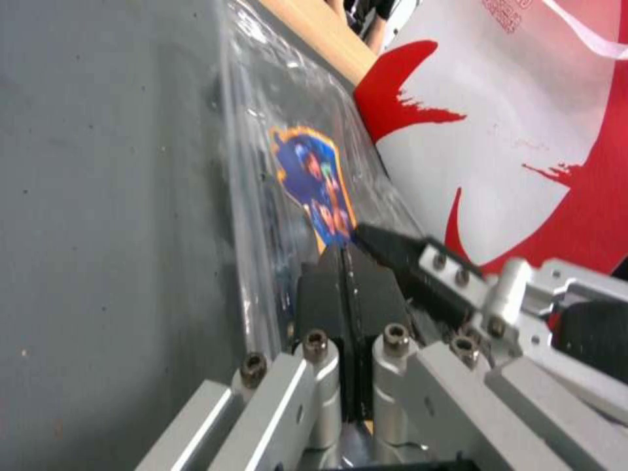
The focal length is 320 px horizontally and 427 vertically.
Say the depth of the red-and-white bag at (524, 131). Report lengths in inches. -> About 9.5 in
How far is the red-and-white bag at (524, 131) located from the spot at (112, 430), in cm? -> About 28.4 cm
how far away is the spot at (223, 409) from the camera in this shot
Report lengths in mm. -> About 81 mm
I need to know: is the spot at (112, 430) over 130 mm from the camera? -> No
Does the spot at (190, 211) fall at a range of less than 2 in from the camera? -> No
